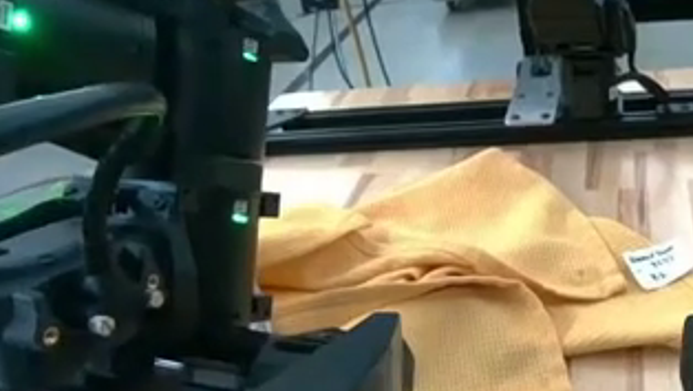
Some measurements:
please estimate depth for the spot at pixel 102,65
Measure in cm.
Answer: 23.1 cm.
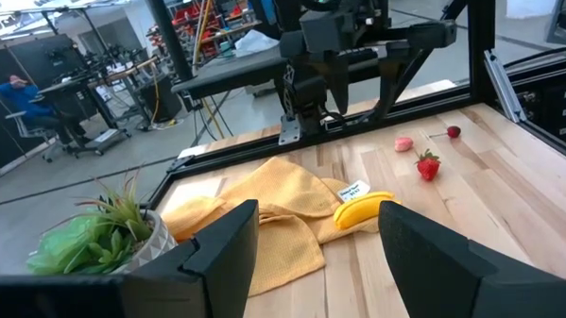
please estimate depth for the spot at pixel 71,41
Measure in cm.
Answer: 389.0 cm.
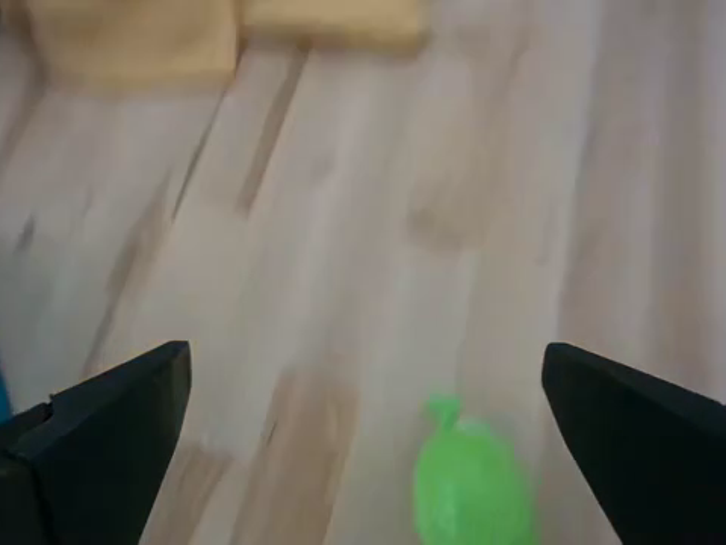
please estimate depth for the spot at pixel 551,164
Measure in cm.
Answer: 30.0 cm.
